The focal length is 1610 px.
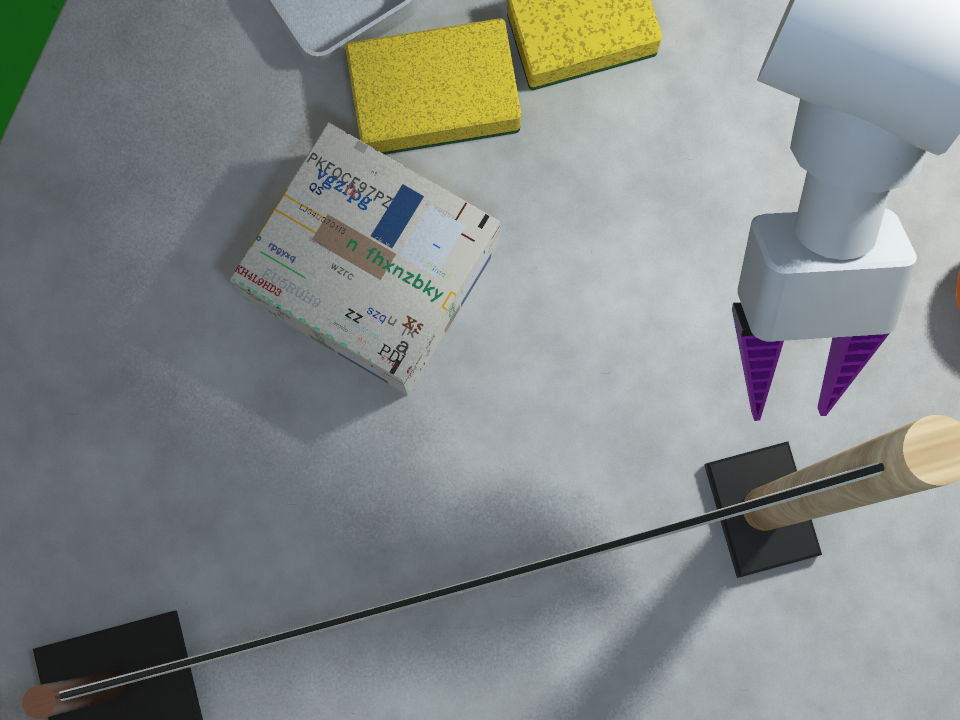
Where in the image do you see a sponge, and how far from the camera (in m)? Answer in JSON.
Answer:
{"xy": [434, 87], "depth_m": 1.119}

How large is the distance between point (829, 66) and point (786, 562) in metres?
0.452

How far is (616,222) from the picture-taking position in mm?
1143

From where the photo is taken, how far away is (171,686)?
1082mm

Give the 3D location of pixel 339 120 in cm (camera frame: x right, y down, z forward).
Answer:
(-10.1, -17.2, 115.5)

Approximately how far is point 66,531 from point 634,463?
0.396 meters

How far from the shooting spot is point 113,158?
115.2 centimetres

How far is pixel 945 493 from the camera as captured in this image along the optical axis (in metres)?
1.114

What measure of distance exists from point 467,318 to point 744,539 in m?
0.245

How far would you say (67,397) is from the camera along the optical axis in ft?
3.695

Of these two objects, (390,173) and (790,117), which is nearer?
(390,173)

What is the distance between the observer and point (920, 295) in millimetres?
1135

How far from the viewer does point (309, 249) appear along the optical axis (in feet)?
3.507

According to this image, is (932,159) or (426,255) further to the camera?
(932,159)

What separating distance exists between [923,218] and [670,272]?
0.185 m

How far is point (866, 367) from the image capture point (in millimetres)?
1127

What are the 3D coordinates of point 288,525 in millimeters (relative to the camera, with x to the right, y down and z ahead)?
(-132, 114, 1112)
